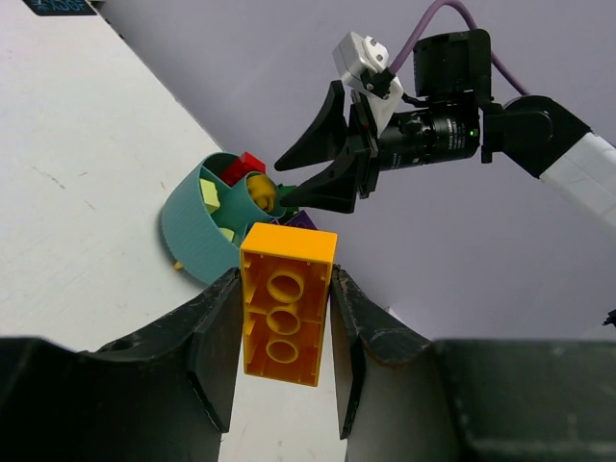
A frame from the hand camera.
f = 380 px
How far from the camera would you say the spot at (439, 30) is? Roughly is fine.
523 mm
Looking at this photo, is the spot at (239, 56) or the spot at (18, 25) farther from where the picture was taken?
the spot at (239, 56)
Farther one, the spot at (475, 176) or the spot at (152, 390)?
the spot at (475, 176)
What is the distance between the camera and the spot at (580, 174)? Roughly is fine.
334 mm
